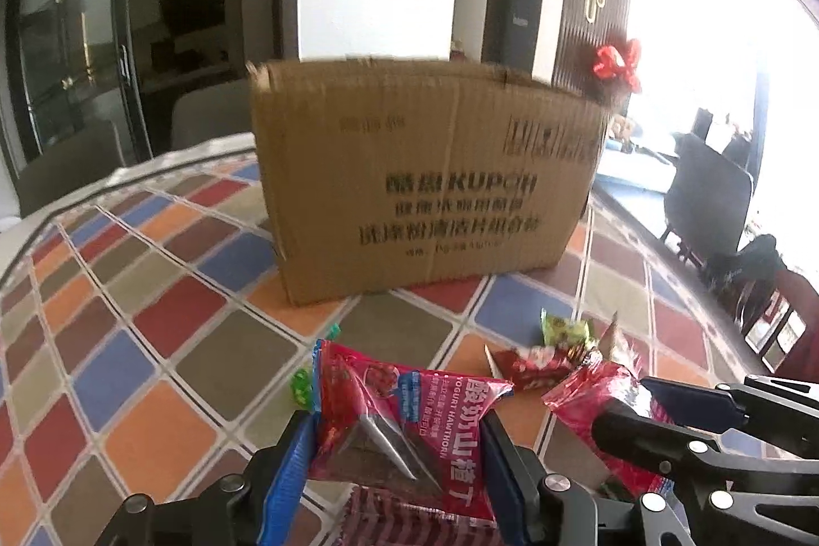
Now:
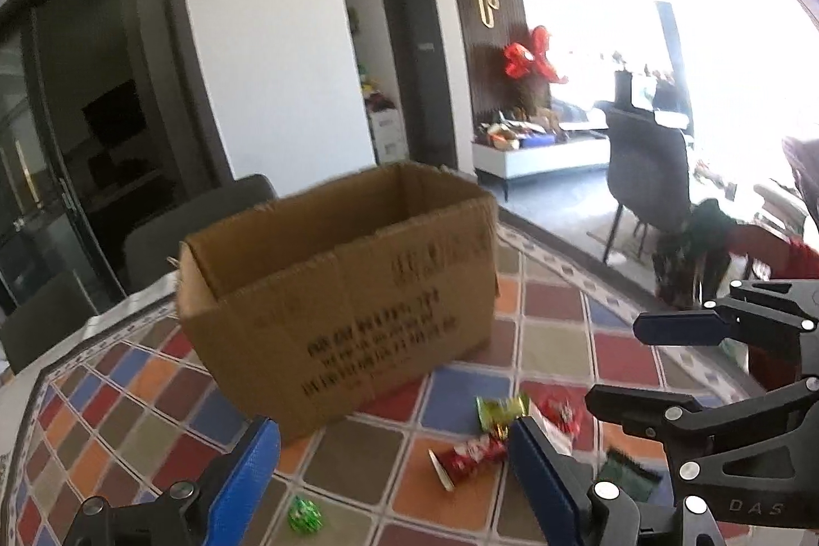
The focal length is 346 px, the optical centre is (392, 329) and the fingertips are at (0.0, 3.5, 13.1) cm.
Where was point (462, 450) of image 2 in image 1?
[525, 353]
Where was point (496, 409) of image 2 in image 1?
[560, 326]
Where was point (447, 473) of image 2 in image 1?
[503, 374]
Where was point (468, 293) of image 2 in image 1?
[560, 198]
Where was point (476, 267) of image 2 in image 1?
[576, 174]
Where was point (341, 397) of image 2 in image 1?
[395, 263]
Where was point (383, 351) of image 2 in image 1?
[461, 223]
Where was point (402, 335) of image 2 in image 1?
[485, 213]
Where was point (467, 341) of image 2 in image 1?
[539, 255]
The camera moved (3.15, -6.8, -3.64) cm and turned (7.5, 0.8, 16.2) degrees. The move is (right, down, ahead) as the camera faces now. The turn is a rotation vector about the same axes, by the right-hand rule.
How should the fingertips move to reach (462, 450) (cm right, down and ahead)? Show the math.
Match in image 1: (525, 353)
Lens distortion: too large to triangulate
Depth ≈ 23.1 cm
Right of the camera ≈ 4.9 cm
Down from the camera ≈ 8.6 cm
From the fingertips = (right, down, depth) - fingertips = (4.9, 8.6, 23.1) - (0.0, 3.5, 13.1) = (4.9, 5.1, 10.0) cm
Between the fingers? no
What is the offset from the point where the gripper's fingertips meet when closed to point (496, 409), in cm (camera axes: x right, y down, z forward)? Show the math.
Match in image 1: (560, 326)
Lens distortion: too large to triangulate
Depth ≈ 26.0 cm
Right of the camera ≈ 8.2 cm
Down from the camera ≈ 6.3 cm
From the fingertips = (right, down, depth) - fingertips = (8.2, 6.3, 26.0) - (0.0, 3.5, 13.1) = (8.2, 2.8, 12.9) cm
Between the fingers? no
